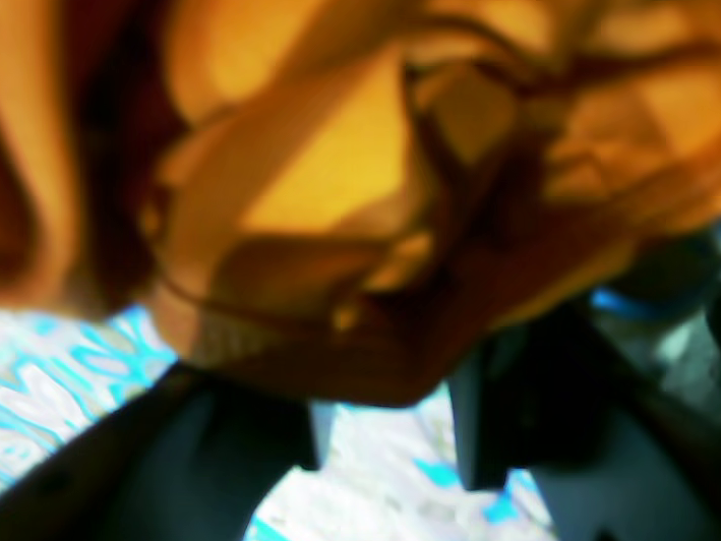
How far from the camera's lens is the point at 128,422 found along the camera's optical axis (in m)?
0.073

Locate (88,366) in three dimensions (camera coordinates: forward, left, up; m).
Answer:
(0.226, 0.106, -0.038)

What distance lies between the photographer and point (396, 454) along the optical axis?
184mm

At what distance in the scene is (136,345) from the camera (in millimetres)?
203

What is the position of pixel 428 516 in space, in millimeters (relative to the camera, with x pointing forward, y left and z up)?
(200, -26, -92)

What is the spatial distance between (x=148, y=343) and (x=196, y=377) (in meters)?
0.125

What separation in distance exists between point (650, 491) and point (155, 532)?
6.0 centimetres

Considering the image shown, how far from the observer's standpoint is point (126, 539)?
0.061 meters

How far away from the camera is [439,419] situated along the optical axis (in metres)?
0.163

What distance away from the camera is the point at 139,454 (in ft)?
0.218

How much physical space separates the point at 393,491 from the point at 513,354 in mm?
136

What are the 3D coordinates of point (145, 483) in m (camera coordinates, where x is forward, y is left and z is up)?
(0.065, 0.025, -0.025)

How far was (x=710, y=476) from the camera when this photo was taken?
0.056 meters

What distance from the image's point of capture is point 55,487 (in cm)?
6.1

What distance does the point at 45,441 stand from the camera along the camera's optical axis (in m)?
0.293
